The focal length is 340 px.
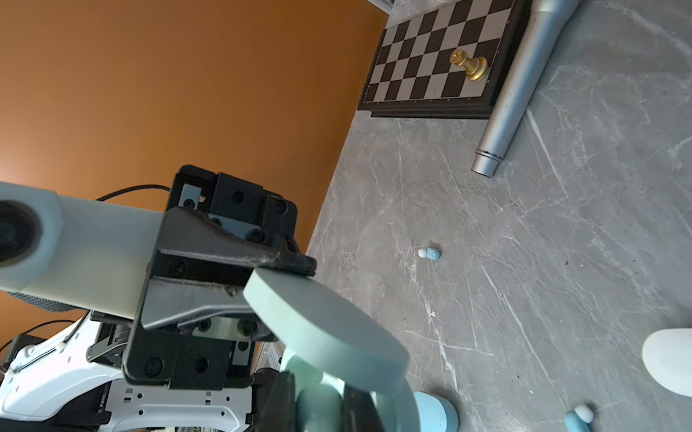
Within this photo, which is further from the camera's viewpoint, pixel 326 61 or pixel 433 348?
pixel 326 61

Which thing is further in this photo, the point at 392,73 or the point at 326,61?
the point at 326,61

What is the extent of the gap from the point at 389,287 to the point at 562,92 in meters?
0.329

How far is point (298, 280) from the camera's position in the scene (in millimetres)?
111

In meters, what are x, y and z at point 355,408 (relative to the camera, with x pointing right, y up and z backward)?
(0.002, -0.040, -0.080)

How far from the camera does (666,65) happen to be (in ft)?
1.045

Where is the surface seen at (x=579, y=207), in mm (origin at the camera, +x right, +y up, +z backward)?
(225, 9, -353)

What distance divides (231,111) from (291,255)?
675 mm

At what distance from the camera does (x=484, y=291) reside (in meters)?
0.417

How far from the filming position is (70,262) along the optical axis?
140mm

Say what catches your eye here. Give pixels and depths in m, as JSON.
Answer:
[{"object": "silver microphone", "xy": [527, 64], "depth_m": 0.396}]

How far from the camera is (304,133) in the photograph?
0.797 meters

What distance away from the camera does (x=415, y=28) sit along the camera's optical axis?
582 millimetres

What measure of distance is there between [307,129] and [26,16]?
1.758 ft

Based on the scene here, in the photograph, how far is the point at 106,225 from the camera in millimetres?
153

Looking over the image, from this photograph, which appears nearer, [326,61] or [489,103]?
[489,103]

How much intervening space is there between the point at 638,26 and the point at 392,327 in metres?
0.431

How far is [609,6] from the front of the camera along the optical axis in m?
0.367
